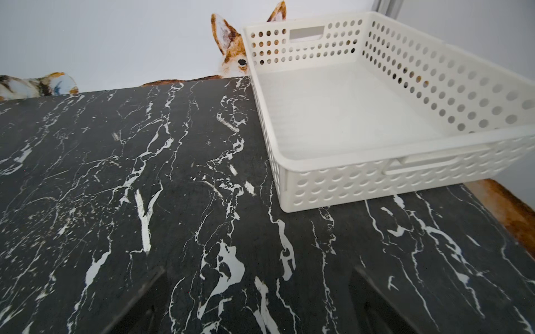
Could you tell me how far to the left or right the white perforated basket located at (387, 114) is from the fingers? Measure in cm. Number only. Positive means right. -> 18.7
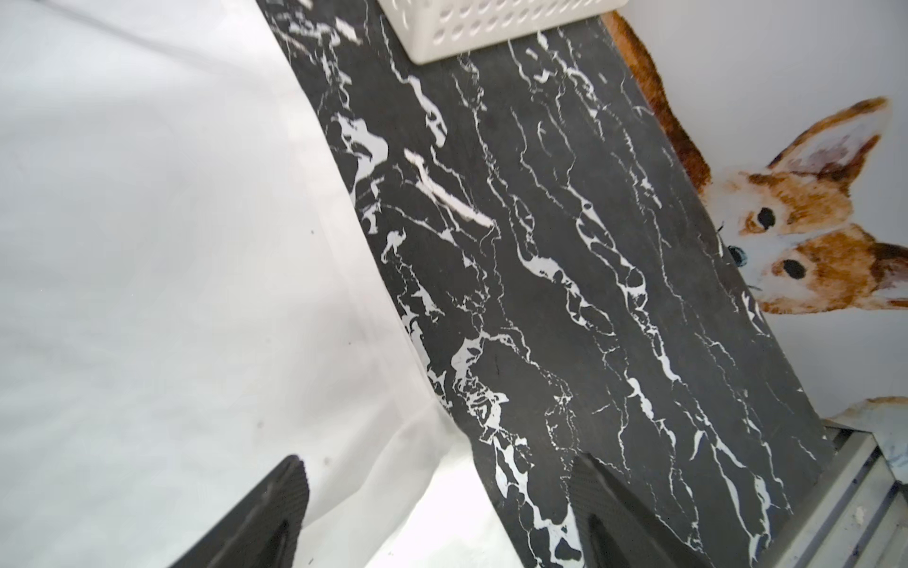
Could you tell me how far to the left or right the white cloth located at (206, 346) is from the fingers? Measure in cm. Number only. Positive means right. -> -11.6
